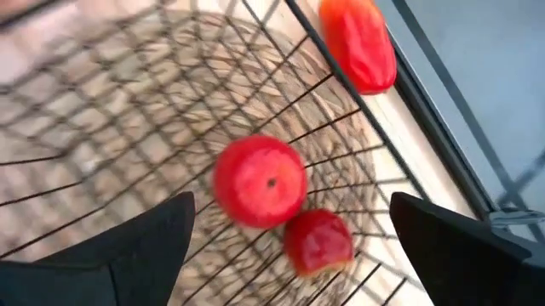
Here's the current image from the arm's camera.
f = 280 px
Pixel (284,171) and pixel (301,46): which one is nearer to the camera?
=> pixel (284,171)
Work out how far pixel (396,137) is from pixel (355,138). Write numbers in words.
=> sixty-three millimetres
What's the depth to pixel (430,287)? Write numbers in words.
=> eighty-six millimetres
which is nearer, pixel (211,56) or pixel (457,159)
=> pixel (211,56)
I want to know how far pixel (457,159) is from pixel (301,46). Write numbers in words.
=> two hundred forty-seven millimetres
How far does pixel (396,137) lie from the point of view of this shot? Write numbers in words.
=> three hundred forty-two millimetres
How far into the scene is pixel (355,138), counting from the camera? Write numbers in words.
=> three hundred eighteen millimetres
